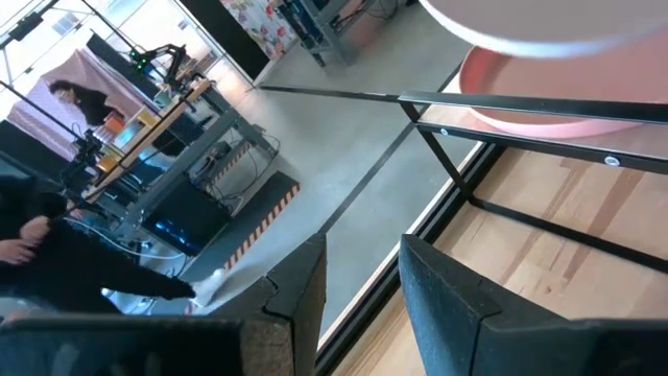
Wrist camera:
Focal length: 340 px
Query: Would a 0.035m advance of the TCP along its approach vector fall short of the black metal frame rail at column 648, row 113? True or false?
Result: true
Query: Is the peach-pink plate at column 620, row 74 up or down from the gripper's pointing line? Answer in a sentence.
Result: For pointing at the peach-pink plate at column 620, row 74, the required vertical shift in the end effector's frame is up.
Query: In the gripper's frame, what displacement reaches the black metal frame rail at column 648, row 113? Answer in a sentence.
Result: Move 0.138m to the right, 0.036m up and 0.066m forward.
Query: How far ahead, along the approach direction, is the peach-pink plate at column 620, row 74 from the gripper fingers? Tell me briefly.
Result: 0.140m or so.
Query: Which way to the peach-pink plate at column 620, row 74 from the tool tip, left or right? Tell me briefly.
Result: Confirmed: right.
